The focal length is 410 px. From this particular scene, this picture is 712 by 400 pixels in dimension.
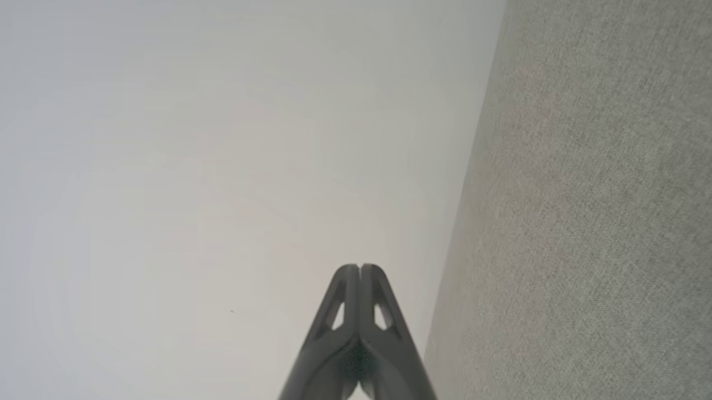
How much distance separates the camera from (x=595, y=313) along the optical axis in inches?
7.61

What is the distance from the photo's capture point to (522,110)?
0.281m

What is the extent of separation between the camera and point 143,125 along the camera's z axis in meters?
0.516

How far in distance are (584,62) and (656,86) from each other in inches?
2.20

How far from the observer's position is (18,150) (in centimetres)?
51.2

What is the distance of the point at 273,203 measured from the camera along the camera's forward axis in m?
0.576

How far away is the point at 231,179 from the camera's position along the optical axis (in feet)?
1.826

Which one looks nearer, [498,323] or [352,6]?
[498,323]

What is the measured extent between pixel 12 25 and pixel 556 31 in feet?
1.849

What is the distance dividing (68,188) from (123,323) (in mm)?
234

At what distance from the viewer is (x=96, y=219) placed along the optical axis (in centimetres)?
56.1

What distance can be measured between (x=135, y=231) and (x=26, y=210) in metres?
0.145

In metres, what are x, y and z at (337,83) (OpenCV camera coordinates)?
(-0.024, -0.147, 0.519)

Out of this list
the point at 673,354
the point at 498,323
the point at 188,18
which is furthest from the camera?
the point at 188,18

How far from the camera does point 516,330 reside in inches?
10.97

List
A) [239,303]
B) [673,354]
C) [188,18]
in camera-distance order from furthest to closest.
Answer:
1. [239,303]
2. [188,18]
3. [673,354]

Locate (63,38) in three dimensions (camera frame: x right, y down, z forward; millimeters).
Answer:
(-339, -187, 466)

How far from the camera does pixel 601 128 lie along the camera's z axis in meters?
0.192

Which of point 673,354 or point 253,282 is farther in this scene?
point 253,282

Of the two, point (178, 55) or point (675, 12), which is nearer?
point (675, 12)

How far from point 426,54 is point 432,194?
0.193m

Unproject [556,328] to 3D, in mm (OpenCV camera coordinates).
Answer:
(112, 72, 227)

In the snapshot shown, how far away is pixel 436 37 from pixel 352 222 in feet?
0.895
